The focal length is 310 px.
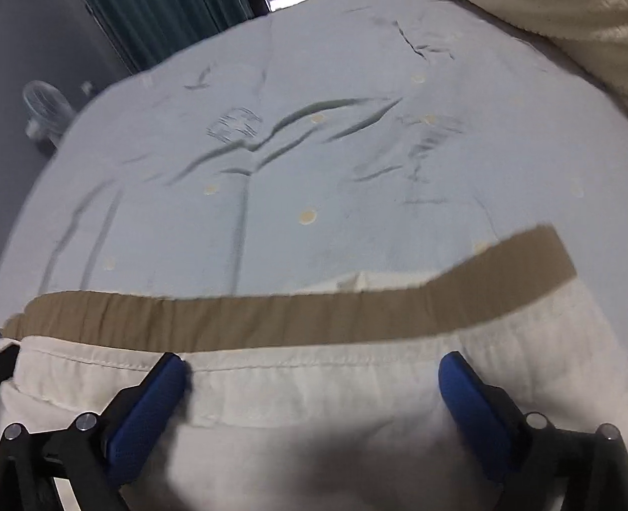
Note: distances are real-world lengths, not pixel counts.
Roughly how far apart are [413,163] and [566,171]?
12.9cm

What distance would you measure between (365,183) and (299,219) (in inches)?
1.98

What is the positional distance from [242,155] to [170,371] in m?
0.21

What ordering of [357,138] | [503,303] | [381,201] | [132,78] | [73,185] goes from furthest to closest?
[132,78]
[73,185]
[357,138]
[381,201]
[503,303]

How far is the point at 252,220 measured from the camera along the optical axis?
21.2 centimetres

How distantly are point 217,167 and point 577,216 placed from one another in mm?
295

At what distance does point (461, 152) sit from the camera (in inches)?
7.85

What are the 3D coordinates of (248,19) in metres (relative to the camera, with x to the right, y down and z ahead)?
(-0.423, -1.541, 1.545)

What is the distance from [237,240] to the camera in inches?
8.03

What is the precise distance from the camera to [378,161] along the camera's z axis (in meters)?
0.21

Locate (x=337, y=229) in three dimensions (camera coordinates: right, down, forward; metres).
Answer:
(0.014, -0.016, 0.187)

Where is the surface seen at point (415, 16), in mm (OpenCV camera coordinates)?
(164, -393, 372)

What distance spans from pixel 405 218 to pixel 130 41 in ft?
7.57

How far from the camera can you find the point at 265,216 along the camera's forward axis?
0.689ft

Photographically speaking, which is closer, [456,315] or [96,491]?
[96,491]

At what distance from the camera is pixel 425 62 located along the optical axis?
0.28m

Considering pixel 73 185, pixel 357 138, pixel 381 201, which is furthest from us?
pixel 73 185

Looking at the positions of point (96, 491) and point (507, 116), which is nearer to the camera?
point (96, 491)

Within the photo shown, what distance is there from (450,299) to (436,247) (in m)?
0.05

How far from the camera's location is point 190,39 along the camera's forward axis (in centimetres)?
155.3

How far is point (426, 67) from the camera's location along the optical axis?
0.903ft

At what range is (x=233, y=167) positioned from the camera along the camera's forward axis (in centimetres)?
25.7

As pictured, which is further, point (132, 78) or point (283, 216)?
point (132, 78)
